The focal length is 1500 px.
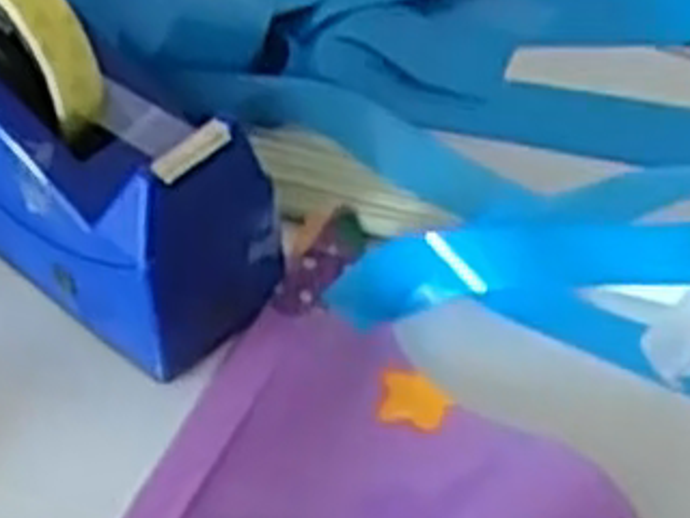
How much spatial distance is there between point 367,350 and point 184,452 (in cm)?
8.4

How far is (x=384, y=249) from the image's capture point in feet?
2.003

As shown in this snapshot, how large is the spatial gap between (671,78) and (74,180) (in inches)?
11.10

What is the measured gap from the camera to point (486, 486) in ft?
1.780

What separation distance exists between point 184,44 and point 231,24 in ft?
0.085

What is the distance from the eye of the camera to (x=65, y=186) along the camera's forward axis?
56.0cm

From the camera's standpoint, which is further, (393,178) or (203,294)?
(393,178)

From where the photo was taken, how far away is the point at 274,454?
551 millimetres

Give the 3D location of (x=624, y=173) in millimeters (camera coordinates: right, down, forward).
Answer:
(109, -33, 614)

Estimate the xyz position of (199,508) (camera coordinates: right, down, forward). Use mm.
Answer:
(-52, 89, 534)

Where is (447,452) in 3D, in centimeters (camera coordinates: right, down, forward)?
(3.7, 7.0, 55.4)

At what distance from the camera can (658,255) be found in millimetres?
588

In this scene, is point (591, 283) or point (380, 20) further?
point (380, 20)

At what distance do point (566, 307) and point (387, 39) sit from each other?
18.5cm

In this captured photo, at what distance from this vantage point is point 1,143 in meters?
0.567

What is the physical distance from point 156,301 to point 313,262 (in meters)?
0.085

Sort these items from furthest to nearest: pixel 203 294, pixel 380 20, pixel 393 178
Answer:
pixel 380 20 → pixel 393 178 → pixel 203 294

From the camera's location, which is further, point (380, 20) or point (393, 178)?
point (380, 20)

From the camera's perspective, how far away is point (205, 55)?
651 millimetres

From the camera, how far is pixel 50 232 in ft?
1.857

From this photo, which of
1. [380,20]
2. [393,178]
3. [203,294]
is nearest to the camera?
[203,294]

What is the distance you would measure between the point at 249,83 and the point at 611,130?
160 mm

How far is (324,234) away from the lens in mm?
625
